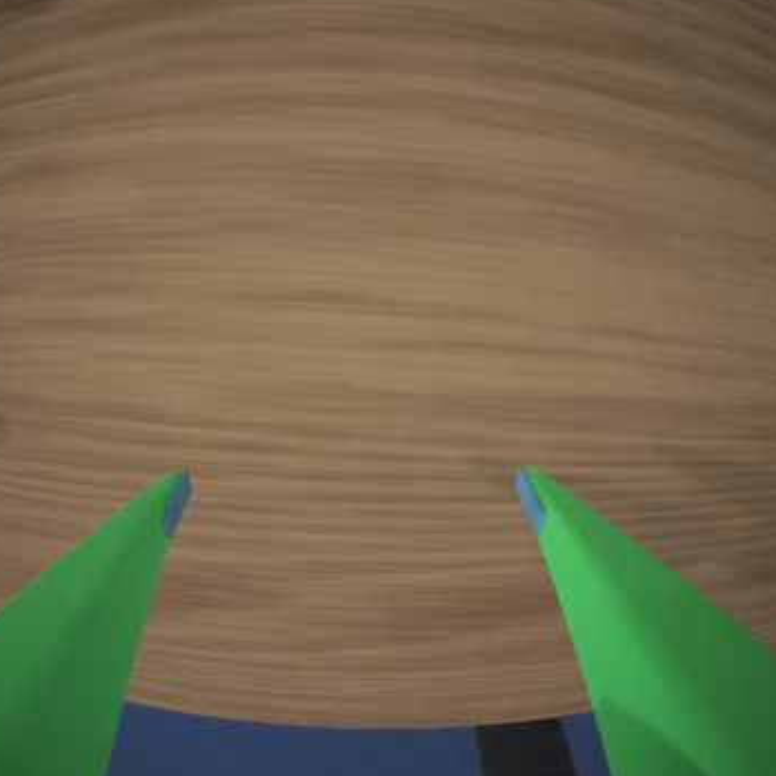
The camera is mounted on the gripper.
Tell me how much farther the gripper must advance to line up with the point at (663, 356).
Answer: Still 6.8 cm.
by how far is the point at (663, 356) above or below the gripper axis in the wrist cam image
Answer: About 0.7 cm up.
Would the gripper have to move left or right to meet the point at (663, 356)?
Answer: Hmm, right.
